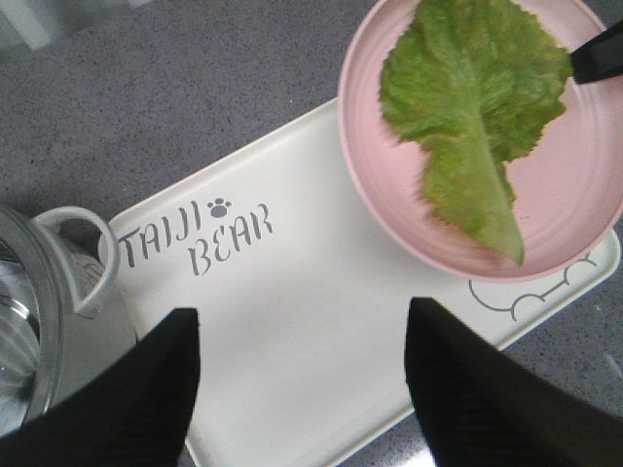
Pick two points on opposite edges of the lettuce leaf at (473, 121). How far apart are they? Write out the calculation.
True size ≈ 11.3 cm
Edges: (380, 95), (538, 139)
Apparent size = √((538 - 380)² + (139 - 95)²) = 164 px
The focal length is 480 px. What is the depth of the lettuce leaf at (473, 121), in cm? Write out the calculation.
Depth = focal length · true size / apparent size = 480 · 11.3 / 164 = 33.1 cm
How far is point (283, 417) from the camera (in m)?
0.358
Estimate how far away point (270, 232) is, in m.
0.417
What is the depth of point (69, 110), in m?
0.484
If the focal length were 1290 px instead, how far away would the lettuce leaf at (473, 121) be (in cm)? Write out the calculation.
Depth = focal length · true size / apparent size = 1290 · 11.3 / 164 = 88.9 cm
